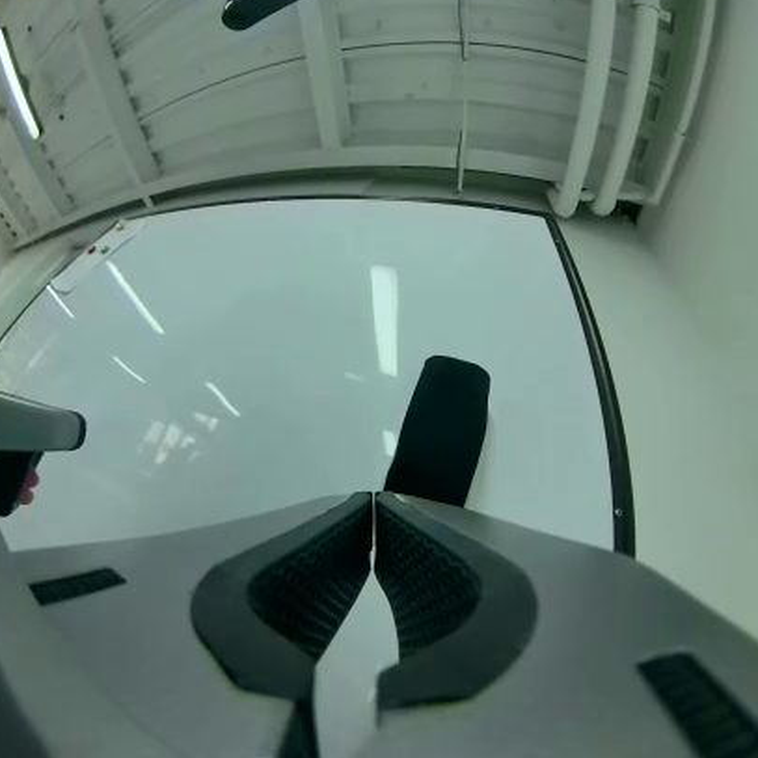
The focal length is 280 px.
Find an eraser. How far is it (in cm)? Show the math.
Position in the image: (440, 427)
Edge pixels: (405, 419), (483, 442)
Size in the image = √((483 − 405)² + (442 − 419)²) = 81 px
Physical size ≈ 5.4 cm
Distance = focal length × physical size ÷ size in the image = 280 × 5.4 ÷ 81 = 18.7 cm
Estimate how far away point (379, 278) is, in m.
0.334
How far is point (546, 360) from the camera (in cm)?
24.2
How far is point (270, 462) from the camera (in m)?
0.199
